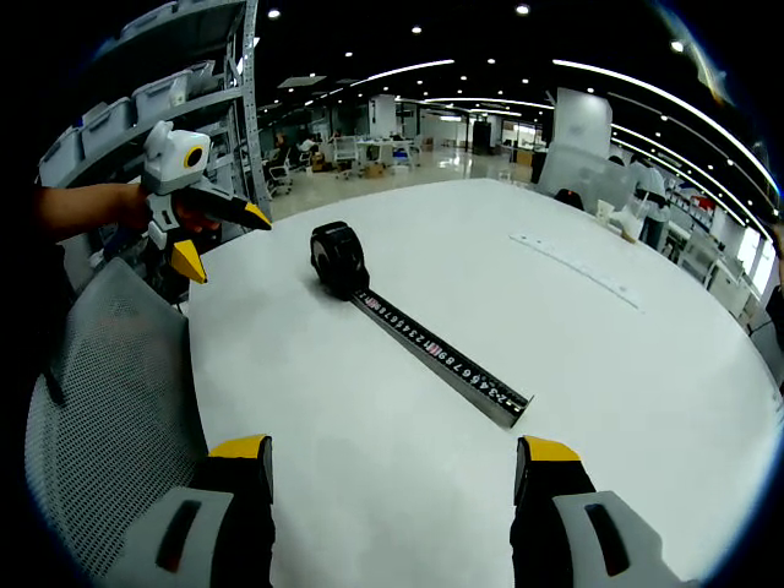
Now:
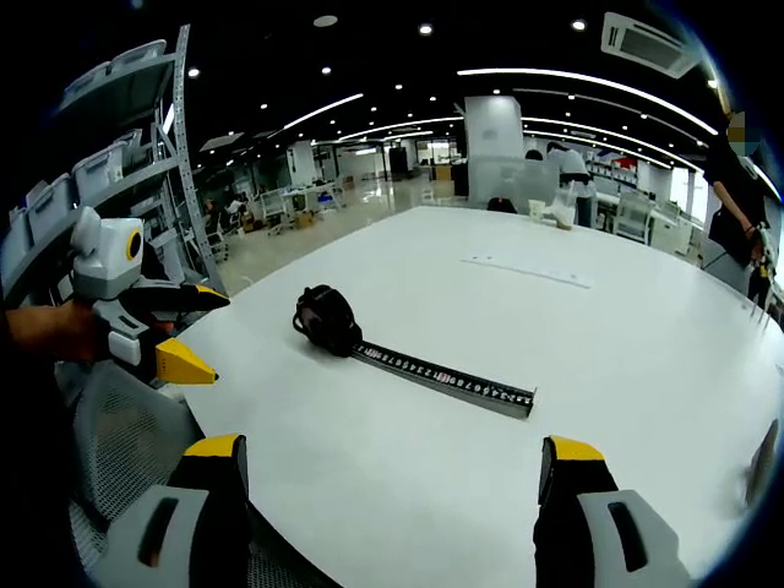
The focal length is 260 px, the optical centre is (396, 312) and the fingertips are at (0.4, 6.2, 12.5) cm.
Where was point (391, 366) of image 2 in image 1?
[385, 322]
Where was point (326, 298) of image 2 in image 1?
[338, 234]
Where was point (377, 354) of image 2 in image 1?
[376, 305]
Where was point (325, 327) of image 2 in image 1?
[332, 265]
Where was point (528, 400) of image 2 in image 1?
[519, 407]
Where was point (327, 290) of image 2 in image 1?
[342, 227]
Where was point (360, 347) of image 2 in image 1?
[363, 294]
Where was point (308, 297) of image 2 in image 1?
[321, 230]
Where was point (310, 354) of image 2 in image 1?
[312, 290]
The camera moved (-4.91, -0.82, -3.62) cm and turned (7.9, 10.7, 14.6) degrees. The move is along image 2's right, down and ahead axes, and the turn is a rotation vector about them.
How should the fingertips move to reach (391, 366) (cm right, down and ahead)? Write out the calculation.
Match in image 1: (385, 322)
Lens distortion: small
Corrected for the turn = (385, 322) rotated by (-7.9, -10.7, -14.6) degrees = (343, 368)
Disparity in x = 343 - 391 = -48 px
Pixels from centre = 343 - 396 = -53 px
Depth = (focal length · move right - pixels from centre · move ahead) / disparity = (260 · (-4.91) - (-53) · (-3.62)) / (-48) = (-1276.6 - 191.86) / (-48) = -1468.46 / (-48) = 30.6 cm
Right of the camera = (x - centre x) · depth / focal length = (391 - 396) · 30.6 / 260 = -0.6 cm
Down from the camera = (y - centre y) · depth / focal length = (366 - 312) · 30.6 / 260 = 6.4 cm
From the fingertips = (right, down, depth) - fingertips = (-0.6, 6.4, 30.6) - (0.4, 6.2, 12.5) = (-1.0, 0.2, 18.1) cm
Between the fingers? no
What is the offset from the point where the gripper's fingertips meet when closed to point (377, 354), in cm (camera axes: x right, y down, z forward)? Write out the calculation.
Match in image 1: (376, 305)
Lens distortion: small
Corrected for the turn = (376, 305) rotated by (-7.9, -10.7, -14.6) degrees = (329, 353)
Disparity in x = 329 - 377 = -48 px
Pixels from centre = 329 - 396 = -67 px
Depth = (focal length · move right - pixels from centre · move ahead) / disparity = (260 · (-4.91) - (-67) · (-3.62)) / (-48) = (-1276.6 - 242.54) / (-48) = -1519.14 / (-48) = 31.6 cm
Right of the camera = (x - centre x) · depth / focal length = (377 - 396) · 31.6 / 260 = -2.3 cm
Down from the camera = (y - centre y) · depth / focal length = (354 - 312) · 31.6 / 260 = 5.1 cm
From the fingertips = (right, down, depth) - fingertips = (-2.3, 5.1, 31.6) - (0.4, 6.2, 12.5) = (-2.7, -1.1, 19.1) cm
Between the fingers? no
